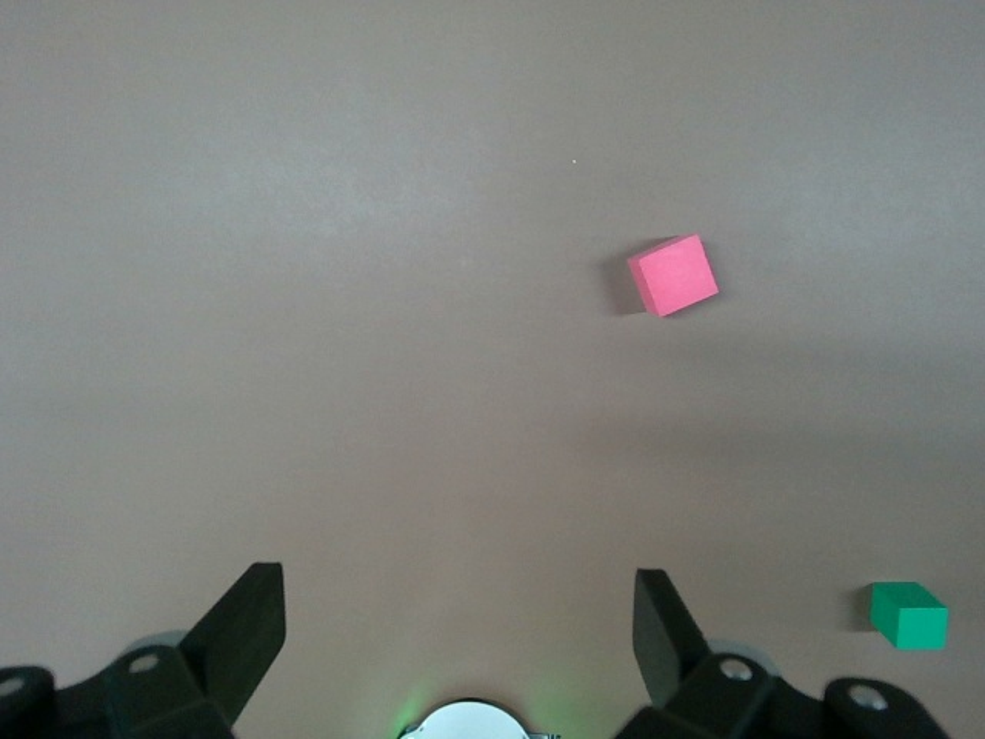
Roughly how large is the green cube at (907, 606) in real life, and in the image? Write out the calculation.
Actual size ≈ 7.1 cm
Edge pixels: (907, 582), (907, 650)
Size in the image = 650 - 582 = 68 px
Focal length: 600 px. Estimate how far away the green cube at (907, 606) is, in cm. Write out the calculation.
Depth = focal length · actual size / size in the image = 600 · 7.1 / 68 = 62.6 cm
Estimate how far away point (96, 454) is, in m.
0.69
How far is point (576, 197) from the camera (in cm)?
60.5
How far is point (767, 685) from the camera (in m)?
0.10
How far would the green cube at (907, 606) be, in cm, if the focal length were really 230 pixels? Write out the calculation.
Depth = focal length · actual size / size in the image = 230 · 7.1 / 68 = 24.0 cm
